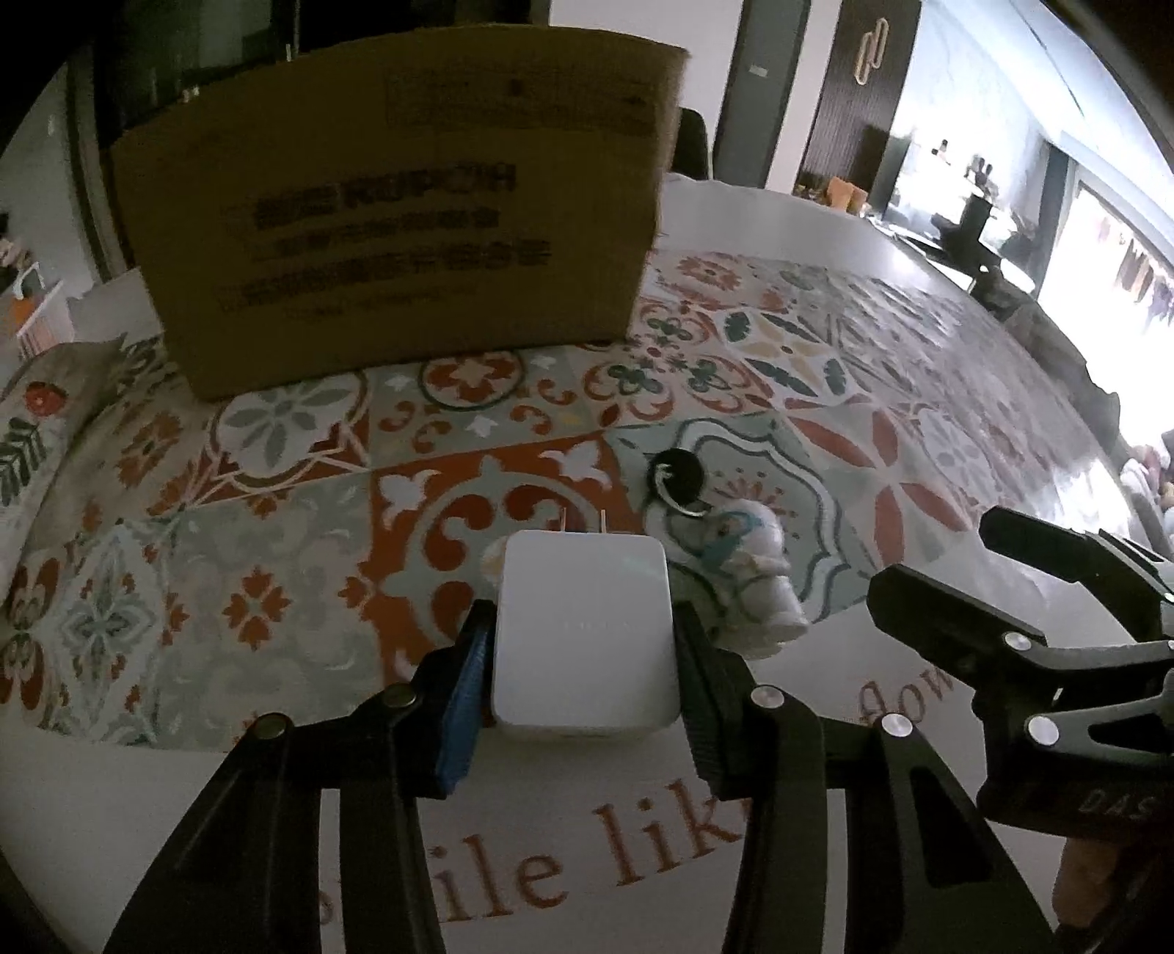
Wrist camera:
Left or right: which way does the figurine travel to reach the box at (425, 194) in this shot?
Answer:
Left
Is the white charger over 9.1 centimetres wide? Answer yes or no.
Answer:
No
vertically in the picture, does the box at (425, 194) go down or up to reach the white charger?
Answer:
Down
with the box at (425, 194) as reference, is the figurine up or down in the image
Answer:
Down
